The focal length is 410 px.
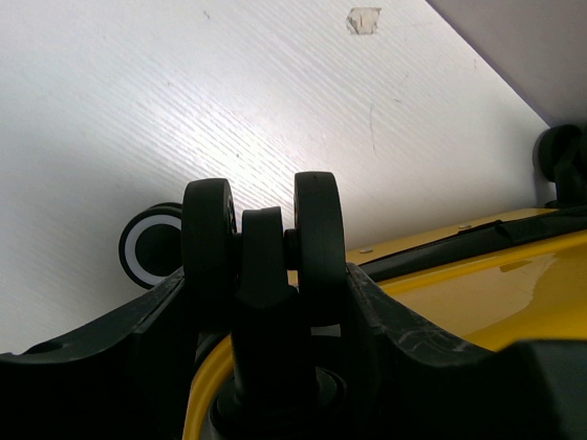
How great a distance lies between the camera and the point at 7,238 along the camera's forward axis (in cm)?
27.0

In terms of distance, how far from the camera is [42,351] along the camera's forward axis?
2.72 inches

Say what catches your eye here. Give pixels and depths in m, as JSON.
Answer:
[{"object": "black double caster wheel", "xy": [263, 233], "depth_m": 0.137}, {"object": "yellow shell", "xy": [503, 295], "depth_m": 0.206}]

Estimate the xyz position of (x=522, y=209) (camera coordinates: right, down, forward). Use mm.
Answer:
(213, -10, 384)

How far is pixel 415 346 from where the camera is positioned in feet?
0.24

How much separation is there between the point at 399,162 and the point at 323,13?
13.3cm

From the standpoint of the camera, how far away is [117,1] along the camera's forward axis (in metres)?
0.28

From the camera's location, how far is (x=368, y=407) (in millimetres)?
79

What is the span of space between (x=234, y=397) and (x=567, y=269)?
7.83 inches

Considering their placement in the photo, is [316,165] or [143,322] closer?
[143,322]

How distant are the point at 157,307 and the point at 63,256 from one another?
0.22 m

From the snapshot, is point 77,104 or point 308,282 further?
point 77,104

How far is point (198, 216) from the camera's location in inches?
4.96

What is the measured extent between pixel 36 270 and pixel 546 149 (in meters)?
0.43

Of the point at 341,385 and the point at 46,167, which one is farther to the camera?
the point at 46,167

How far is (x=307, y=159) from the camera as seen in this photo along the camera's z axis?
0.32m

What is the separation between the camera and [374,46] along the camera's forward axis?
1.088 feet

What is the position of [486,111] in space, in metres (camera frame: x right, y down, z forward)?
(0.171, -0.096, 0.366)
